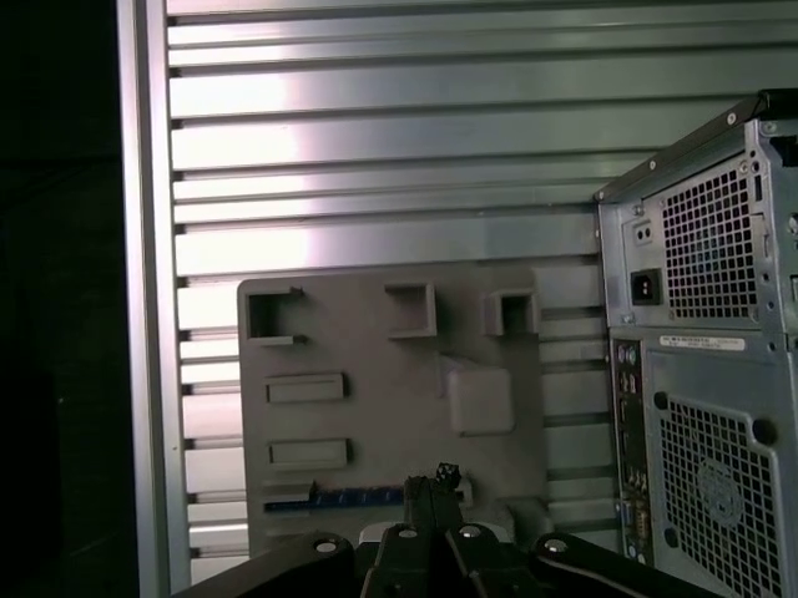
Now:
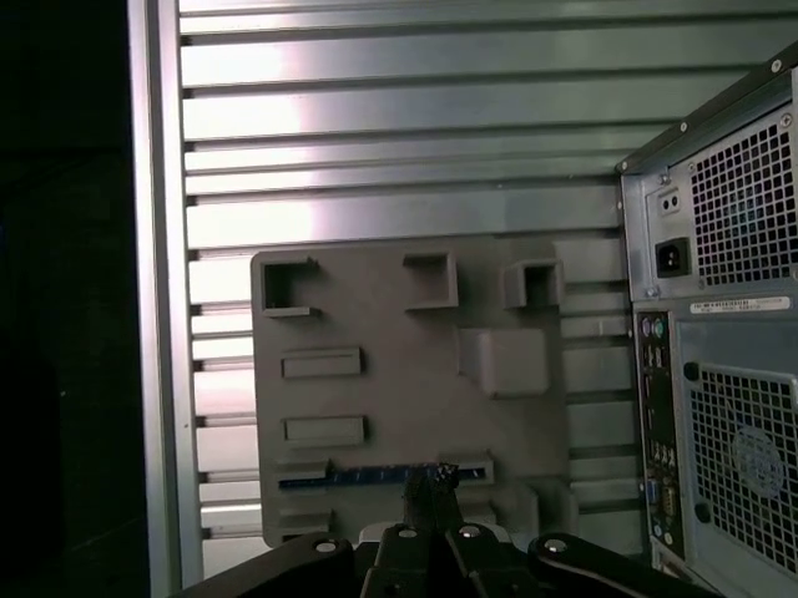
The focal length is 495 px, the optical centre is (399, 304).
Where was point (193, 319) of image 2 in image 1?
[182, 344]
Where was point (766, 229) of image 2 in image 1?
[727, 269]
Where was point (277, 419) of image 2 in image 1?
[263, 442]
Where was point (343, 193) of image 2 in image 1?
[328, 221]
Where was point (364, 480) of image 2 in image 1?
[347, 502]
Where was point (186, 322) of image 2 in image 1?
[175, 347]
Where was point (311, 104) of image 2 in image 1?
[299, 134]
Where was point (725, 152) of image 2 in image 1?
[691, 191]
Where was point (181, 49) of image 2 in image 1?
[170, 80]
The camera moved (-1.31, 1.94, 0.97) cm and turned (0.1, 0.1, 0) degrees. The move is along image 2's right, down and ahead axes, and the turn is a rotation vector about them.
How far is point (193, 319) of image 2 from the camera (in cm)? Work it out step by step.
In image 1: (182, 344)
Lens distortion: small
Corrected for the turn = (182, 344) rotated by (-0.1, -0.1, 0) degrees = (181, 345)
Disparity in y = 345 - 319 = 26 px
Pixels from centre = 345 - 304 = 41 px
Depth = (focal length * move down - pixels from centre * move ahead) / disparity = (495 * 1.94 - 41 * 0.97) / 26 = (960.3 - 39.77) / 26 = 920.53 / 26 = 35.4 cm
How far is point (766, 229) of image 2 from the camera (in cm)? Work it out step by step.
In image 1: (727, 269)
Lens distortion: small
Corrected for the turn = (727, 269) rotated by (-0.1, -0.1, 0) degrees = (726, 270)
Disparity in y = 270 - 229 = 41 px
Pixels from centre = 270 - 304 = -34 px
Depth = (focal length * move down - pixels from centre * move ahead) / disparity = (495 * 1.94 - (-34) * 0.97) / 41 = (960.3 - (-32.98)) / 41 = 993.28 / 41 = 24.2 cm
